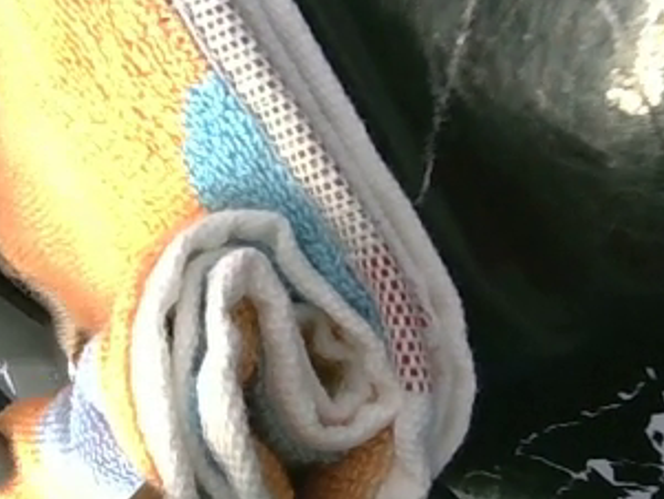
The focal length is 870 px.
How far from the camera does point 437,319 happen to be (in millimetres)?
107

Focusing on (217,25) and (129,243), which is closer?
(217,25)

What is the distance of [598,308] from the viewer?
3.97 inches

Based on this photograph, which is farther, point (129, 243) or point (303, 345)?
point (129, 243)

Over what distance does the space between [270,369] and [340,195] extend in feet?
0.074

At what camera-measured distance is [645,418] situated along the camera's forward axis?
0.337 ft

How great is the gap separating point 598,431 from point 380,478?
0.094 ft

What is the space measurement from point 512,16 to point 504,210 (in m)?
0.023

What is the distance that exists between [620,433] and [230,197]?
0.188ft

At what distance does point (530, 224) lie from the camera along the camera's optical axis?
10.3 cm

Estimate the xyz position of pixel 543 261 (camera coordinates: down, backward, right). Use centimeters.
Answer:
(0.2, -10.4, 2.5)

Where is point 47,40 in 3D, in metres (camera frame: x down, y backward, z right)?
(-0.029, -0.121, -0.039)

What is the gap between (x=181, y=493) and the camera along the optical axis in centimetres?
10.4

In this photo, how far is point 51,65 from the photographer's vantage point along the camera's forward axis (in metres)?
0.123

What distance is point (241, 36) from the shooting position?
4.05 inches

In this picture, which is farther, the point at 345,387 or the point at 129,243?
the point at 129,243

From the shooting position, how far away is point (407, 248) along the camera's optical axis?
106 millimetres

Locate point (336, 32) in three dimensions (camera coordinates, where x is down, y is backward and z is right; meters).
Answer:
(-0.027, -0.113, 0.000)

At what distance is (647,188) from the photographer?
9.0cm

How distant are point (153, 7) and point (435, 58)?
0.114 ft

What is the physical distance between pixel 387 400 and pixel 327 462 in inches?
0.45
